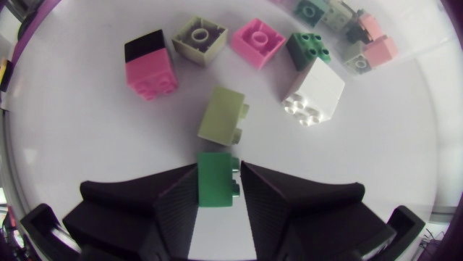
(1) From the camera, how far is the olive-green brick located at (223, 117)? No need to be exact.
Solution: The olive-green brick located at (223, 117) sits about 0.09 m away.
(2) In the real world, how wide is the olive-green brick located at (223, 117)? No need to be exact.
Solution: Looks like 0.02 m.
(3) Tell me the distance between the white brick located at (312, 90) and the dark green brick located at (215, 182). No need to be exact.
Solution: It comes to 0.09 m.
